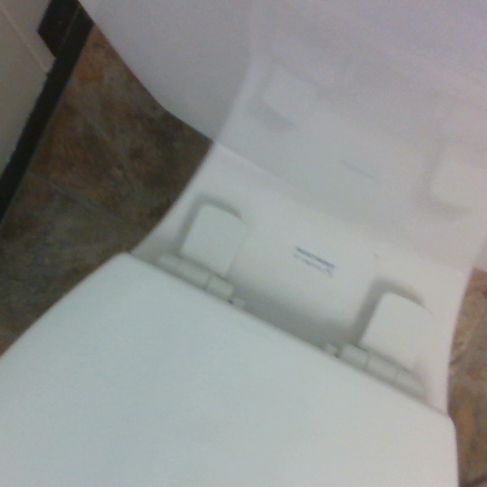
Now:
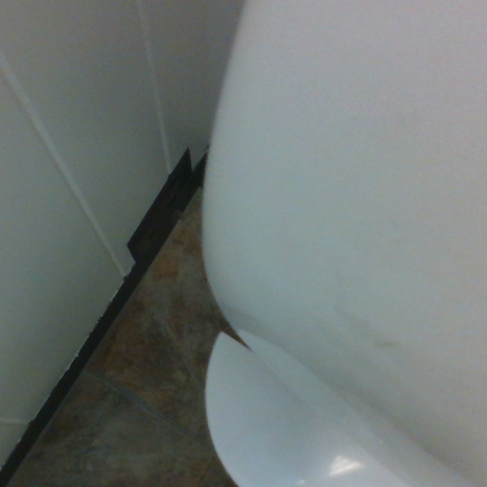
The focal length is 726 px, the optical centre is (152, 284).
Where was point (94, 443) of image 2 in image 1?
[48, 238]
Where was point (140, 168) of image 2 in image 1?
out of view
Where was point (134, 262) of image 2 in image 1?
[53, 57]
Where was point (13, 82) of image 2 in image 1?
out of view
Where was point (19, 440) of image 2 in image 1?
out of view
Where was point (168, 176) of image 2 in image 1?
out of view
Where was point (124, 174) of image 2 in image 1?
out of view
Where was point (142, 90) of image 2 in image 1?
out of view
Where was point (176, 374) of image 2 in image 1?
[113, 170]
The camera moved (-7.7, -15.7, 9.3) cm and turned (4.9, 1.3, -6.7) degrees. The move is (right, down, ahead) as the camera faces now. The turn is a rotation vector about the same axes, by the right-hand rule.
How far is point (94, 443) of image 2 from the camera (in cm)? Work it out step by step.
Match in image 1: (48, 238)
Lens distortion: small
Corrected for the turn = (48, 238) rotated by (-4.9, -1.3, 6.7) degrees = (34, 287)
Shift in y = 287 - 443 = -156 px
Pixels from centre = 287 - 284 = 3 px
Depth = (focal length × move down - pixels from centre × move ahead) / shift = (726 × (-15.7) - 3 × 9.3) / (-156) = (-11398.2 - 27.9) / (-156) = -11426.1 / (-156) = 73.2 cm
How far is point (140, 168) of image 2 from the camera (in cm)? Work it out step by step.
Match in image 1: out of view, so can't triangulate
Depth by eye ≈ 55.4 cm
